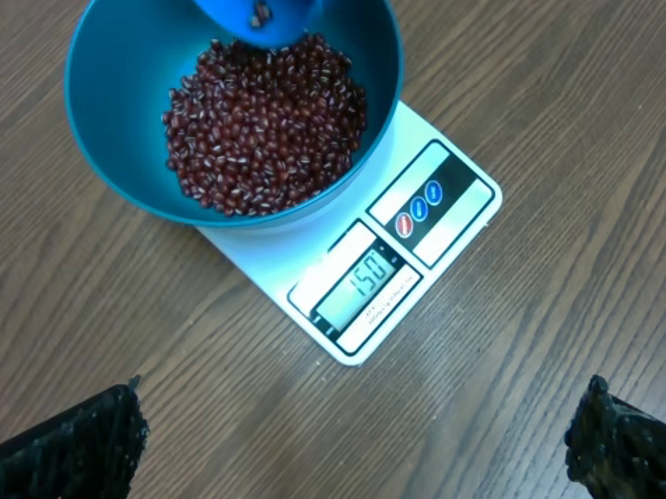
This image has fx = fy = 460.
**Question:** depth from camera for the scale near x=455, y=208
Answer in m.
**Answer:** about 0.287 metres

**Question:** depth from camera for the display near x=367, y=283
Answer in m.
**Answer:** about 0.281 metres

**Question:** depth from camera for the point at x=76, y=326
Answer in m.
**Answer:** about 0.311 metres

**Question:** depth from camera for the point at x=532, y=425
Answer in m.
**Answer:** about 0.270 metres

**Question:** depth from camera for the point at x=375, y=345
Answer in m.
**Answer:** about 0.276 metres

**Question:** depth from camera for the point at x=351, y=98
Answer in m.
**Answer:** about 0.271 metres

